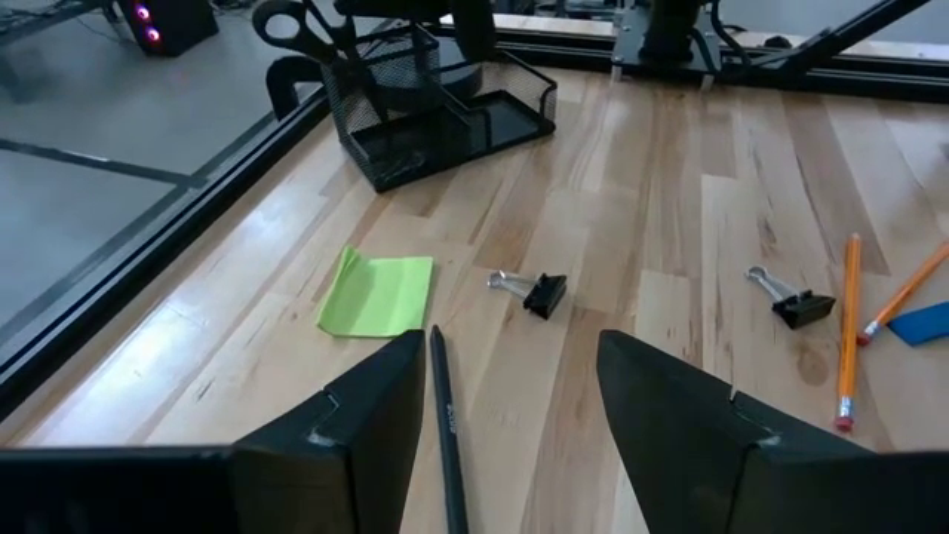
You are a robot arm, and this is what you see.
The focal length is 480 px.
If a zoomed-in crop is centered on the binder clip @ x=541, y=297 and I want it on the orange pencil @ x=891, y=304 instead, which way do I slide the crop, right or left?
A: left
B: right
B
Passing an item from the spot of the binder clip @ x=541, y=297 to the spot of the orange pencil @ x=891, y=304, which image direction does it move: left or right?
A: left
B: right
B
